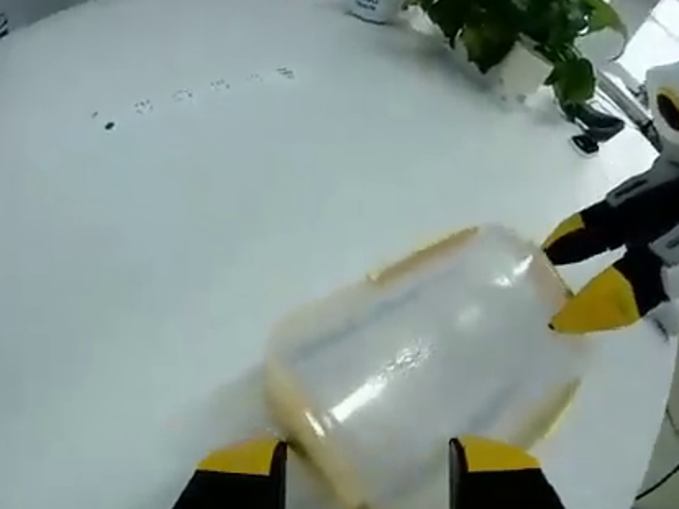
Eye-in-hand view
Of the spot at (325, 77) and the white round table @ (110, 245), the shallower in depth is the white round table @ (110, 245).
The scene depth at the spot at (118, 148) is 24.7cm.
When the potted plant @ (510, 5) and the spot at (223, 166) are compared by camera distance, the farther is the potted plant @ (510, 5).
Between the spot at (205, 130) and the spot at (109, 322), the one more in the foreground is the spot at (109, 322).
Of the spot at (138, 427) and the spot at (628, 127), the lower depth value goes to the spot at (138, 427).
distance from the white round table @ (110, 245) to the potted plant @ (510, 5) is roughly 54.7cm
